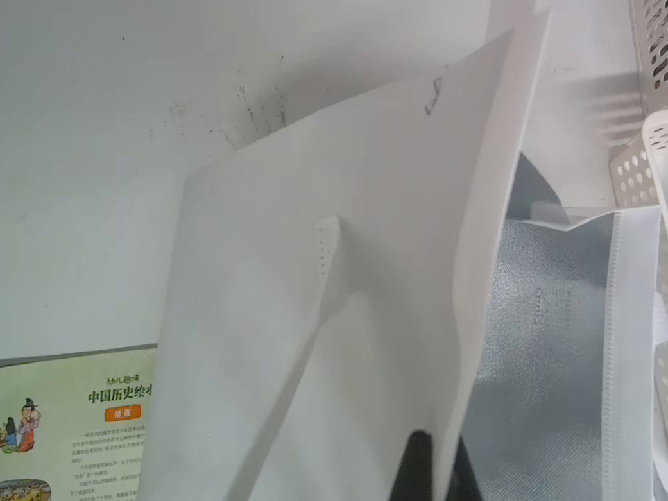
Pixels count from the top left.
The surface at 40,406 appears at a camera distance of 44.7 cm.
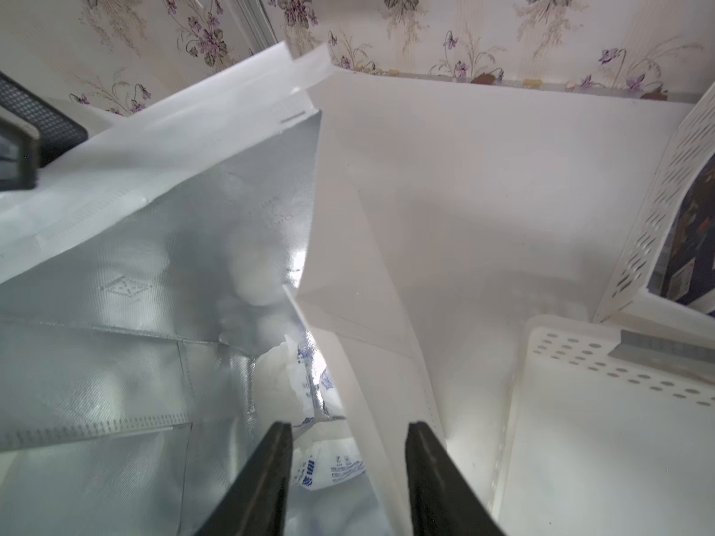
The surface at 98,181 appears at a camera distance of 11.1 cm.
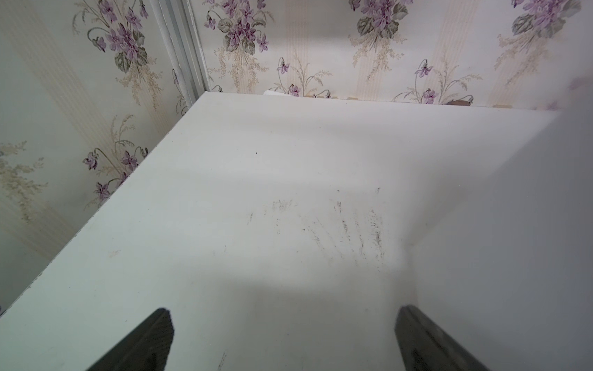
The surface at 423,195 appears at a camera distance of 25.2 cm.
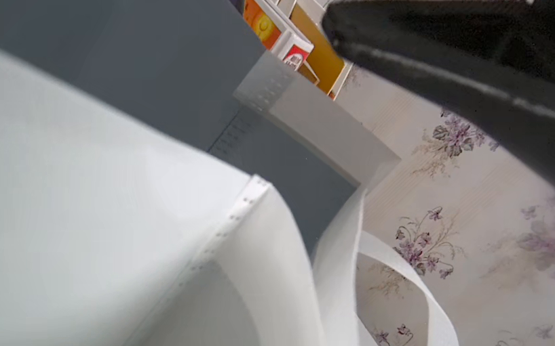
The surface at 530,259 appears at a camera distance of 77.2 cm.
